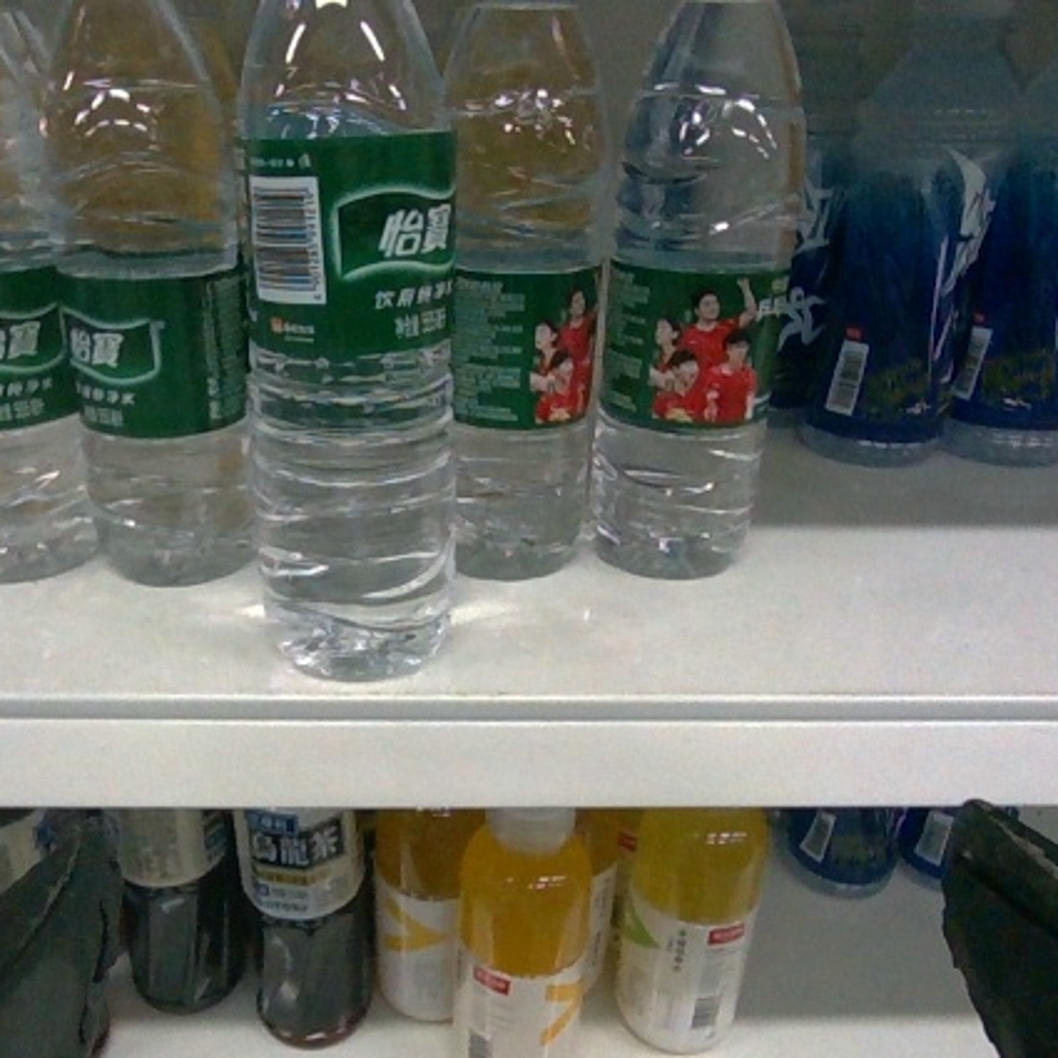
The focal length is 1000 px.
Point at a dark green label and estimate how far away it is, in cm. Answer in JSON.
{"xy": [153, 342], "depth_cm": 32.9}
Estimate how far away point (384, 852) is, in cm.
50.7
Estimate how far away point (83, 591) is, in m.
0.375
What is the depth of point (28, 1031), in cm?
8.0
